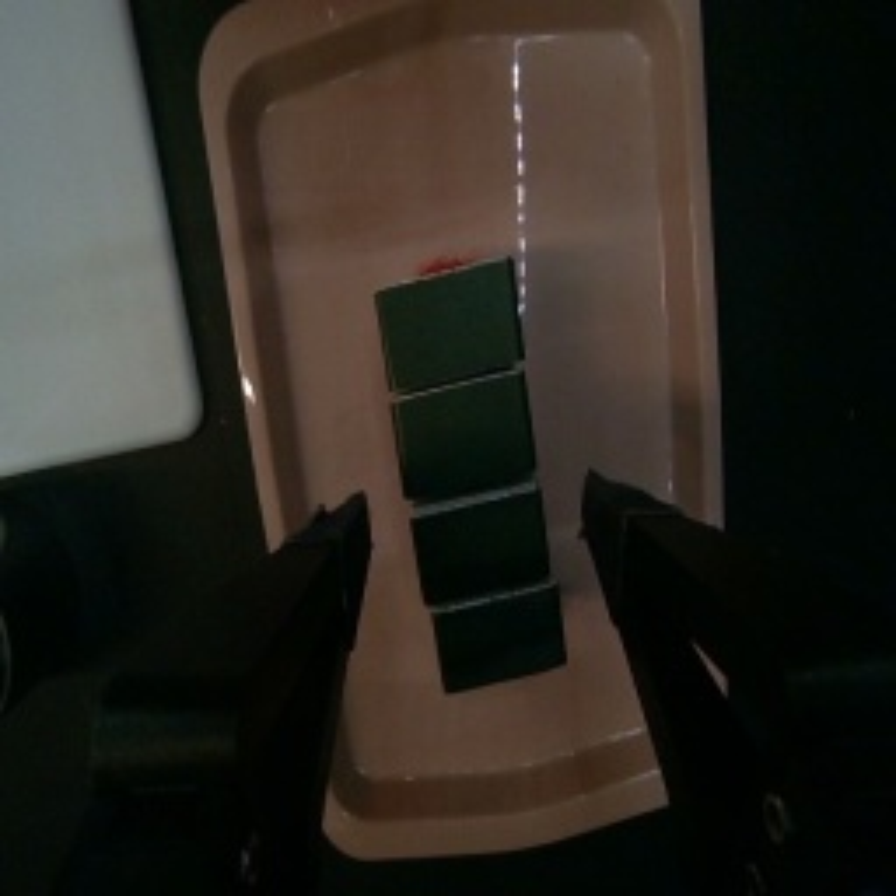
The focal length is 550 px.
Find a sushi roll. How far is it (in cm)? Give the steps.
Position in the image: (467, 474)
Endpoints: (399, 452), (529, 424)
Size in pixels = √((529 - 399)² + (452 - 424)²) = 133 px
Actual size ≈ 3.5 cm
Depth = focal length · actual size / size in pixels = 550 · 3.5 / 133 = 14.5 cm
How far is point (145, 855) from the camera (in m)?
0.07
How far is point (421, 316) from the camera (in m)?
0.14
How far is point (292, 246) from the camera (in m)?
0.19
